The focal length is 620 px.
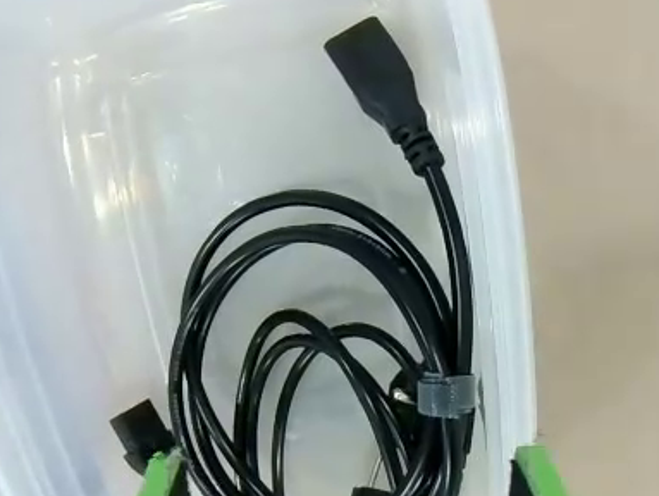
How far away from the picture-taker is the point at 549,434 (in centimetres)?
28.0

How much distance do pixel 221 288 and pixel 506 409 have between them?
0.143 m

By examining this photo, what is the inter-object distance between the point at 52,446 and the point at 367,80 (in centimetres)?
20.7

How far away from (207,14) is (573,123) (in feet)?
0.525

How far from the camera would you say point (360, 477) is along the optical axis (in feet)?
0.968

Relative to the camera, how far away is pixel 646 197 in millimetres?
242

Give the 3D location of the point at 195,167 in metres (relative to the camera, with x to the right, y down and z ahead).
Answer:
(-0.060, -0.036, 0.273)

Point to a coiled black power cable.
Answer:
[455, 395]

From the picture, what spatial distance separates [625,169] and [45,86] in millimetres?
256

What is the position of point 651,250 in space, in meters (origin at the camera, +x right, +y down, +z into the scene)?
(0.140, -0.001, 0.247)

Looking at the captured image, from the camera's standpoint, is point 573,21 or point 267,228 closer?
point 573,21

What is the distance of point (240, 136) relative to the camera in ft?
0.870

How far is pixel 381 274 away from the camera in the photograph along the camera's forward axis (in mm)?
225

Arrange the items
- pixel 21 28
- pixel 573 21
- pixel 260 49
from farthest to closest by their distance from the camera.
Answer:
pixel 260 49
pixel 573 21
pixel 21 28

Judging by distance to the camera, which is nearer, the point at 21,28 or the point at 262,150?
the point at 21,28

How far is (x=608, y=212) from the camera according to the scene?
0.248m

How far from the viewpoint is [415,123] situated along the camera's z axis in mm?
213

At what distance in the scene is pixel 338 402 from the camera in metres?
0.286
